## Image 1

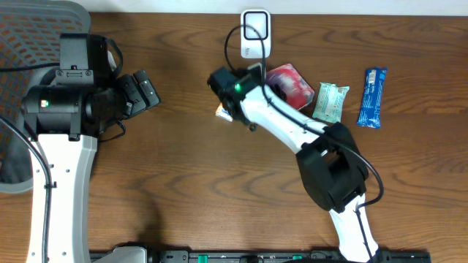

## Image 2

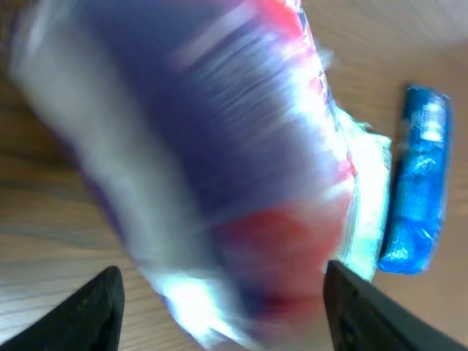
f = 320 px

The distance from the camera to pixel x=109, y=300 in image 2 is 82 millimeters.
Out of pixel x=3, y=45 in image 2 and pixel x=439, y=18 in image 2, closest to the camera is pixel x=3, y=45 in image 2.
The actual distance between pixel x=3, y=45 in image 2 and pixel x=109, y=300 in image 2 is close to 111 millimeters.
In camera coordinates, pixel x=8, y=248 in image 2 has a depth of 122 millimeters.
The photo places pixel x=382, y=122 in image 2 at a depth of 320 millimeters.
